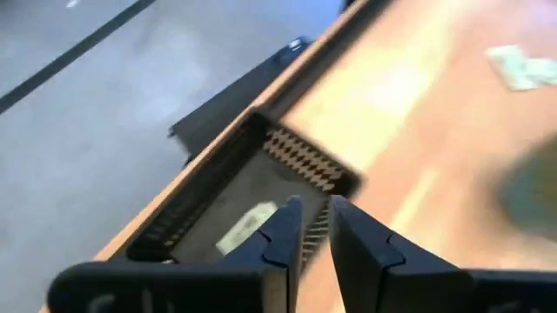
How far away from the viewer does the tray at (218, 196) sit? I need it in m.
The range from the camera to the tray at (218, 196) is 0.262 m.
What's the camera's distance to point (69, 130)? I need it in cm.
The camera sees point (69, 130) at a depth of 120.8 cm.
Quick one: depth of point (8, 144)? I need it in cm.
The range from the camera to point (8, 144) is 118.2 cm.
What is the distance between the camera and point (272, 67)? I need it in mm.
Measured from the camera, point (272, 67) is 747 mm away.
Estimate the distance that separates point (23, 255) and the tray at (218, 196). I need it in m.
The 3D distance between point (23, 255) and the tray at (218, 196) comes to 1.191 m.
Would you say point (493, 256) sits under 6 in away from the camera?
Nope
